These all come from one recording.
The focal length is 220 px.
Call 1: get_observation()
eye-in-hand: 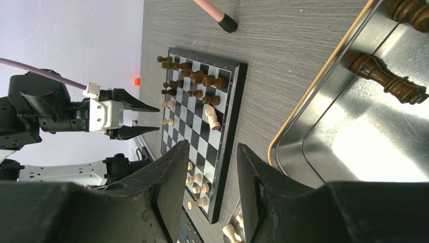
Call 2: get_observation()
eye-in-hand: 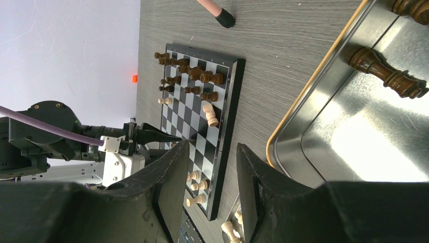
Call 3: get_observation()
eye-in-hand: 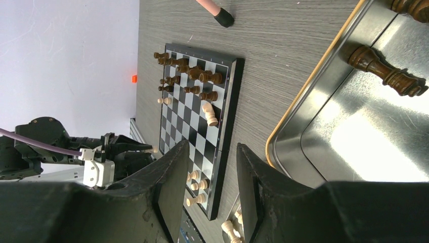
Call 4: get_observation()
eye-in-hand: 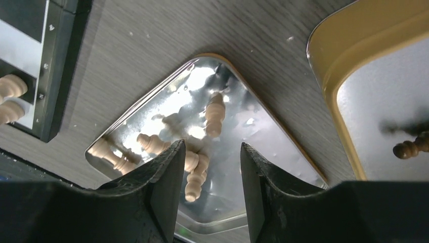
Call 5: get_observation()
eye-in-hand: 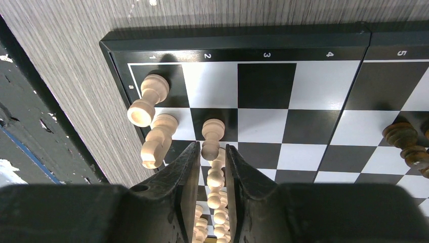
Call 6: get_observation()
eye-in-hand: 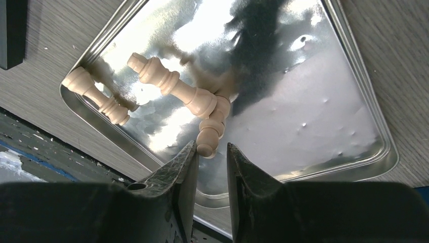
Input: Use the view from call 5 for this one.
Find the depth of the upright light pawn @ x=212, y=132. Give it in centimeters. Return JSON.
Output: {"result_cm": 14.7}
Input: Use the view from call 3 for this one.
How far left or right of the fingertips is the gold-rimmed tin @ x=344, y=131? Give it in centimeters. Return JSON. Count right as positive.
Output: {"right_cm": 11.8}
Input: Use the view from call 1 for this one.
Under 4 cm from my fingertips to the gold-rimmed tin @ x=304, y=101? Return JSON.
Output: {"result": false}
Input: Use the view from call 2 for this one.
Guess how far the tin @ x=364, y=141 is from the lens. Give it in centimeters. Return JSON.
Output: {"result_cm": 18.3}
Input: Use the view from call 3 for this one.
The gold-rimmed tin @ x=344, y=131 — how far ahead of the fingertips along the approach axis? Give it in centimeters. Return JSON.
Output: {"result_cm": 3.6}
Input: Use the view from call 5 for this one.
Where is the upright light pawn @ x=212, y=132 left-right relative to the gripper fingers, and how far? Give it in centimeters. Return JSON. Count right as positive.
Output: {"right_cm": 0.1}
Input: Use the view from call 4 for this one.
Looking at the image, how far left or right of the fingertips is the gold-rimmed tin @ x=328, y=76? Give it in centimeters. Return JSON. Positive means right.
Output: {"right_cm": 5.3}
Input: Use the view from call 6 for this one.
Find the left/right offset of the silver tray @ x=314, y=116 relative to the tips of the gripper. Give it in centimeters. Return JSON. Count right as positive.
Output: {"right_cm": 6.8}
